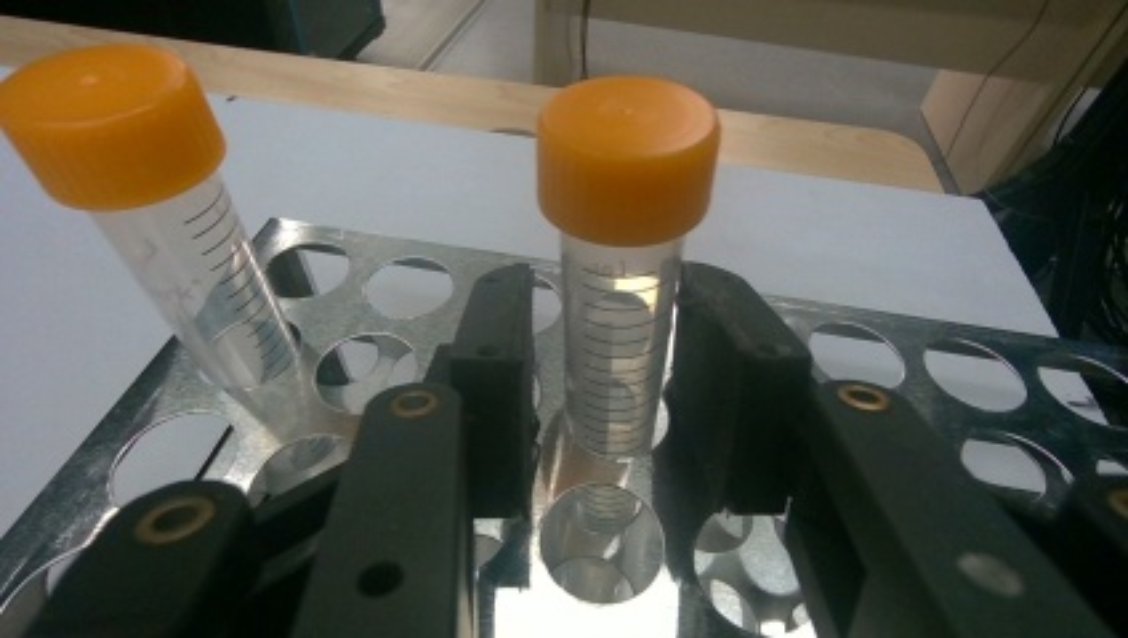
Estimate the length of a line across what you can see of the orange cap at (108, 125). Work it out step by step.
Physical size ≈ 2.0 cm
Edges: (76, 52), (143, 203)
Apparent size = √((143 − 76)² + (203 − 52)²) = 165 px
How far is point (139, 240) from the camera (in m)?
0.074
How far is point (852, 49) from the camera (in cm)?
126.8
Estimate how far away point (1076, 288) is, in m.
1.047
